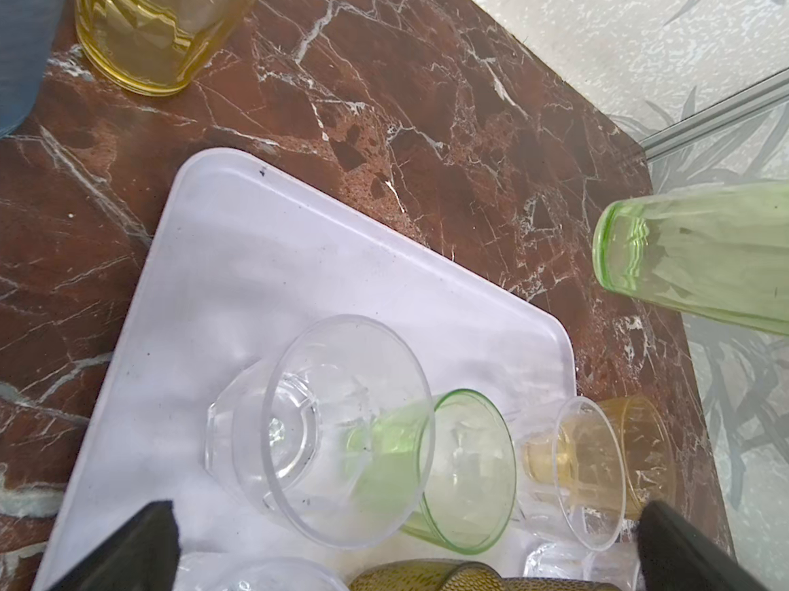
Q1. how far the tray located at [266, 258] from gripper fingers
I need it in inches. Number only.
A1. 8

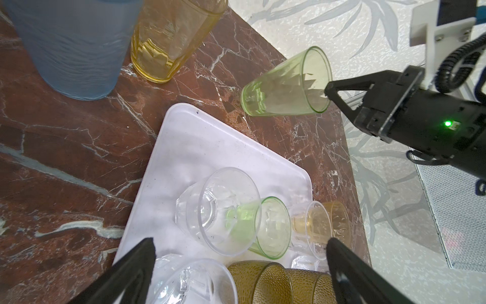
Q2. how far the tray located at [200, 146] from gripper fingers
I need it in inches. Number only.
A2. 8

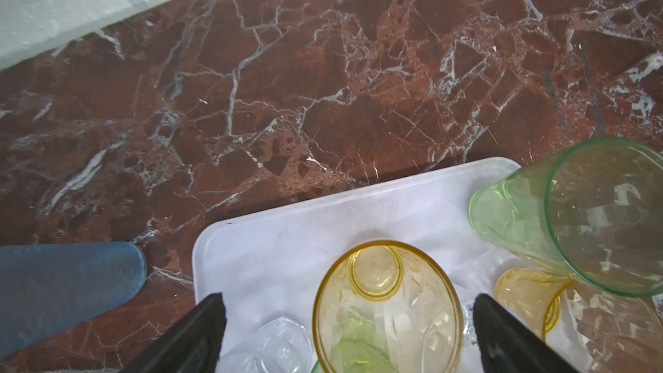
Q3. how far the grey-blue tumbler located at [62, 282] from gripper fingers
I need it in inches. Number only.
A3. 11

